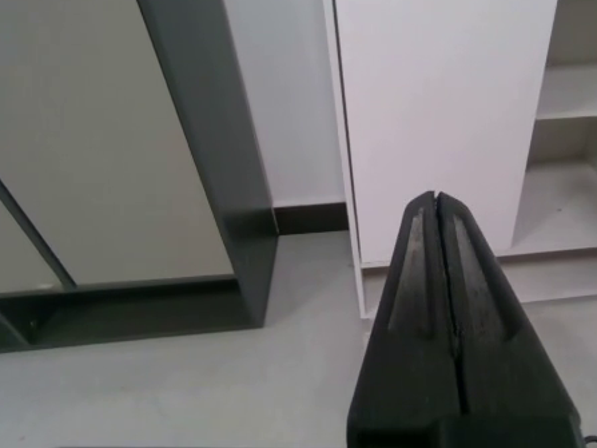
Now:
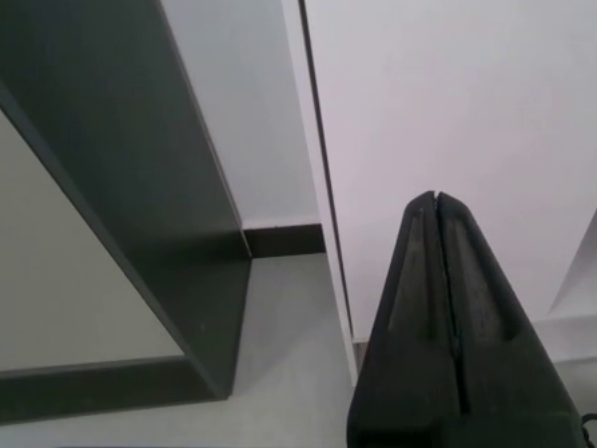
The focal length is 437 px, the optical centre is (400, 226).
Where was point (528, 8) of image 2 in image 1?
[460, 1]
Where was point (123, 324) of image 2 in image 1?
[195, 242]
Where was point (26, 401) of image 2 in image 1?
[105, 328]
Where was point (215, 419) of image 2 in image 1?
[252, 344]
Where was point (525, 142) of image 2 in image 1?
[471, 91]
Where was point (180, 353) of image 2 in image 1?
[232, 275]
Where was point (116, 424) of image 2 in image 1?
[174, 347]
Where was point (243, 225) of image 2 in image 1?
[274, 204]
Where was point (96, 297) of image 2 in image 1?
[181, 215]
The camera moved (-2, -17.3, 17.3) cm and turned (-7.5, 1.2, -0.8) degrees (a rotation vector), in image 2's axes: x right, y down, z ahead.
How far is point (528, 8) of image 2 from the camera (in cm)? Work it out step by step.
Match in image 1: (460, 1)
Lens distortion: small
Corrected for the turn = (460, 1) rotated by (7.5, -1.2, 0.8) degrees = (459, -75)
Parallax in y = -75 − 8 = -83 px
Pixels from centre = -75 − 226 = -301 px
Depth = (focal length × move down − pixels from centre × move ahead) / parallax = (437 × (-17.3) − (-301) × 17.3) / (-83) = (-7560.1 − (-5207.3)) / (-83) = -2352.8 / (-83) = 28.3 cm
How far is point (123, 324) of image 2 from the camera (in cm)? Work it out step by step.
Match in image 1: (195, 242)
Lens distortion: small
Corrected for the turn = (195, 242) rotated by (7.5, -1.2, 0.8) degrees = (183, 182)
Parallax in y = 182 − 324 = -142 px
Pixels from centre = 182 − 226 = -44 px
Depth = (focal length × move down − pixels from centre × move ahead) / parallax = (437 × (-17.3) − (-44) × 17.3) / (-142) = (-7560.1 − (-761.2)) / (-142) = -6798.9 / (-142) = 47.9 cm
